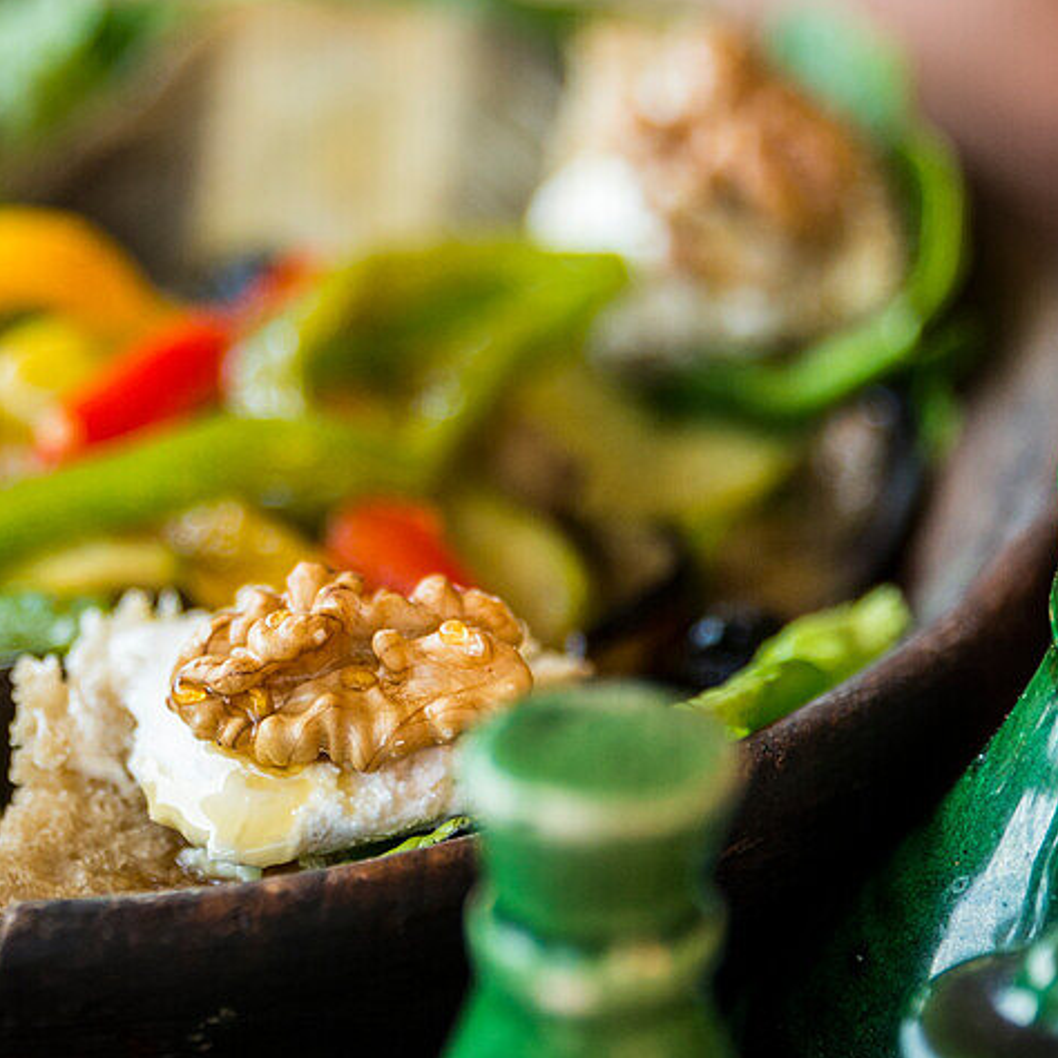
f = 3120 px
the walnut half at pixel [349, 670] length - 1.4 in
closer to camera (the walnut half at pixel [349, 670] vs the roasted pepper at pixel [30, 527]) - the walnut half
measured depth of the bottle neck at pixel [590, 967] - 9.0 in
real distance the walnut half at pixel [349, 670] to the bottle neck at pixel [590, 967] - 3.3 in
